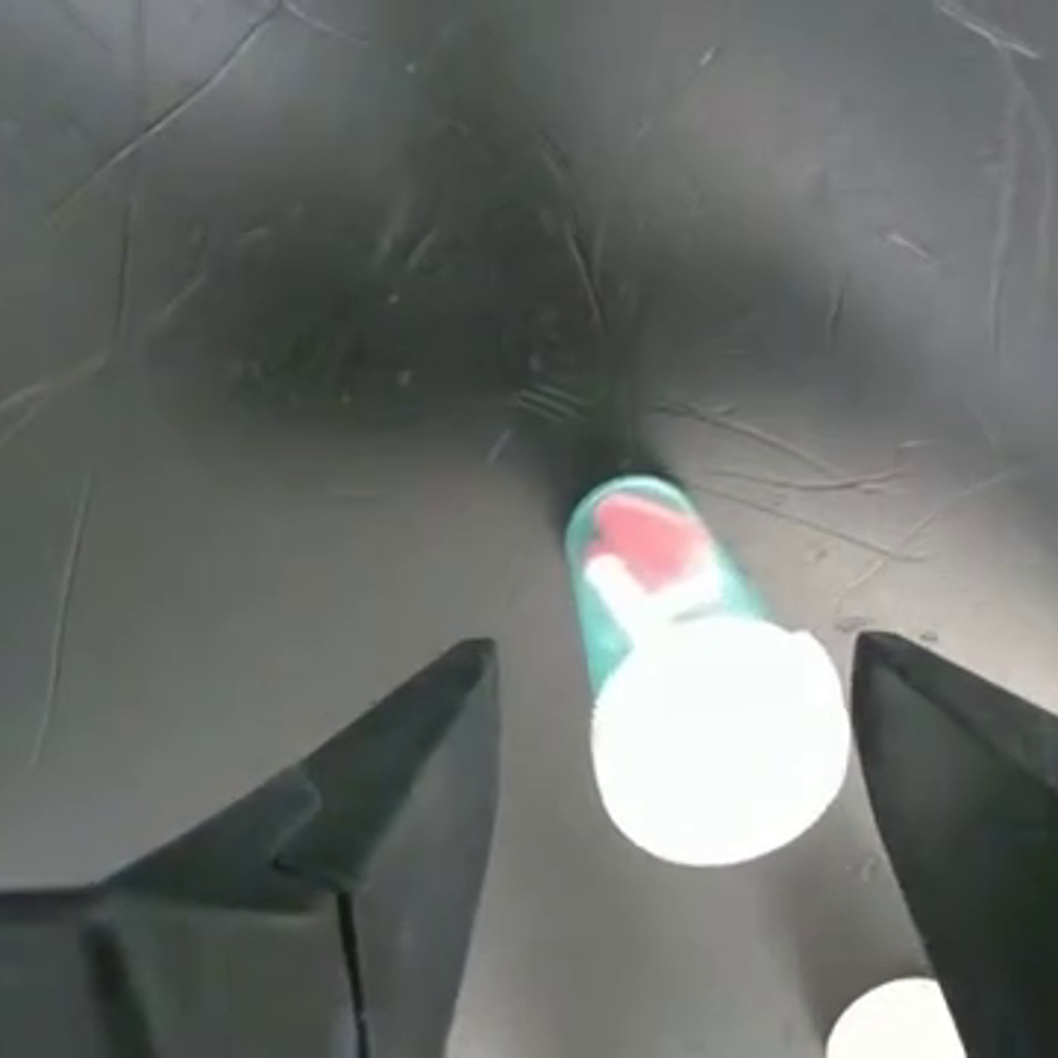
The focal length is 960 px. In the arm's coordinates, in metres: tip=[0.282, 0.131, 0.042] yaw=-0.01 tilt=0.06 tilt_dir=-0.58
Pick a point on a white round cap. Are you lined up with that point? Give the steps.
White round cap: pixel (718, 718)
Going straight down, the gripper lands at: (695, 686)
Gap right in the picture ≈ -0.001 m
Gap up in the picture ≈ 0.007 m (measured in the arm's xy plane; from this camera angle, the point appears below the landing spot)
Picture right, in the arm's axes = (cos(yaw), sin(yaw)) = (cos(-0.01), sin(-0.01)) = (1.000, -0.010)
Picture up, in the arm's axes = (-sin(yaw), cos(yaw)) = (0.010, 1.000)
Move = gap right · picture right + gap up · picture up = -0.001 · (1.000, -0.010) + 0.007 · (0.010, 1.000) = (-0.001, 0.007) m
Goal = tip + move = (0.282, 0.131) + (-0.001, 0.007) = (0.281, 0.138) m
Length of the move = √((-0.001)² + 0.007²) = 0.007 m
Lined up (within 0.02 m)? 0.007 < 0.02, so yes
